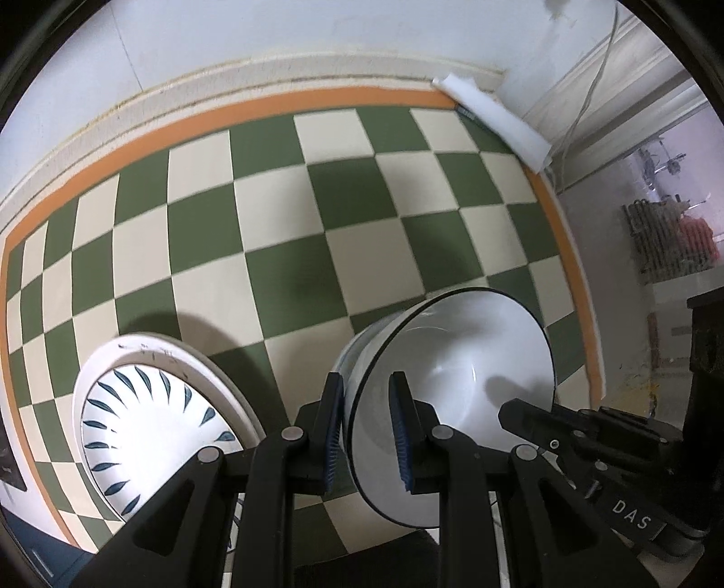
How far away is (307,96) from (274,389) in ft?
1.097

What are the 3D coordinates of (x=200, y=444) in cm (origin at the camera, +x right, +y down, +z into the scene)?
(-13.3, 11.1, 17.8)

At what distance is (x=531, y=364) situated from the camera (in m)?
0.136

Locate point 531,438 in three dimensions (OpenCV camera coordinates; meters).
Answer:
(0.088, 0.069, 0.115)

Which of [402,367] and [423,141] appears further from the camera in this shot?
[423,141]

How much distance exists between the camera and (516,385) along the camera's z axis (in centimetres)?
14.4

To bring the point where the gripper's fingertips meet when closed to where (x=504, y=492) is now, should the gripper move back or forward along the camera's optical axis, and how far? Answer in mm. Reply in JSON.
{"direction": "back", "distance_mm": 70}

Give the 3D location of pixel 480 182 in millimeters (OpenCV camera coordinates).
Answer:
(143, -154, 296)

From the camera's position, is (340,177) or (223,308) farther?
(340,177)

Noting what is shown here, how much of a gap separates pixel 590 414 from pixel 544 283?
9.14 inches

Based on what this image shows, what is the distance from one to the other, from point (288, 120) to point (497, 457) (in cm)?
34.4

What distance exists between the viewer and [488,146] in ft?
1.026

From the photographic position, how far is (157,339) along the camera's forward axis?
6.52 inches

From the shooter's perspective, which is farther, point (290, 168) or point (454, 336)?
point (290, 168)

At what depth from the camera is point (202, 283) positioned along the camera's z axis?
0.712 ft

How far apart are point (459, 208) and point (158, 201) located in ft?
1.074

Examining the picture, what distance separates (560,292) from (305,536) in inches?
16.33

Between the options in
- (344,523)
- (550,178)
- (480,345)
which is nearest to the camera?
(480,345)

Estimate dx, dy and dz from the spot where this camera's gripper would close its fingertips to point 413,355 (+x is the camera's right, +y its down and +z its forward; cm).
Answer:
(2.9, -0.7, 2.8)

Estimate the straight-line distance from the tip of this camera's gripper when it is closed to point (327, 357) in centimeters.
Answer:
10.6

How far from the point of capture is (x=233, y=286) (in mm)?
223

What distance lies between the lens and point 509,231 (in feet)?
0.966

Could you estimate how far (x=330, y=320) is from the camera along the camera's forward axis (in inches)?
9.32

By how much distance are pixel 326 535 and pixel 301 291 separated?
24.1 centimetres

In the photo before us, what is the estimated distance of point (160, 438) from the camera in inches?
6.80

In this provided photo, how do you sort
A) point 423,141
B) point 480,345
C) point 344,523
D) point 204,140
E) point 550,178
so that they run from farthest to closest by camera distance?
point 550,178 → point 423,141 → point 204,140 → point 344,523 → point 480,345

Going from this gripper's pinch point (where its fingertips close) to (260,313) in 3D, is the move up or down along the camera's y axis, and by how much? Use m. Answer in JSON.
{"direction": "up", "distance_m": 0.030}
